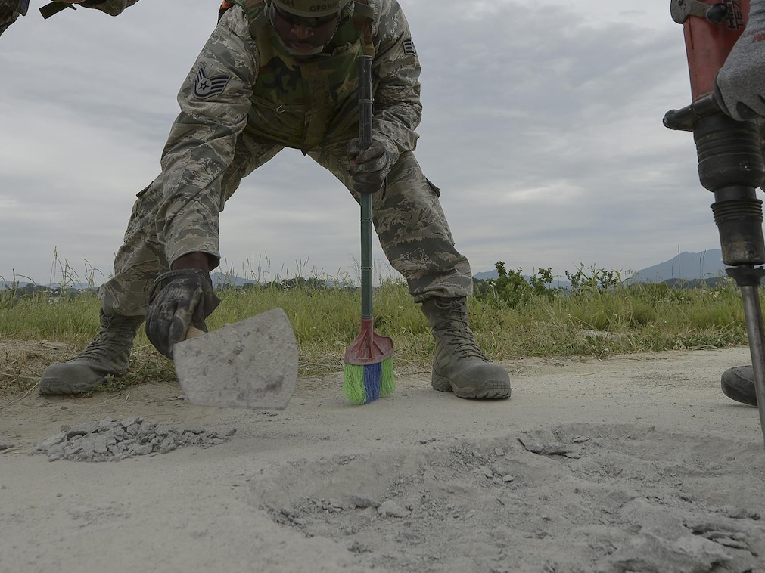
Along its longest axis, the concrete rubble pile located at column 123, row 441 measures 0.33 m.
The distance between the lens and the concrete rubble pile located at column 123, row 441 is 1.52 m.
Physically, the push broom is about 0.84 m in length.
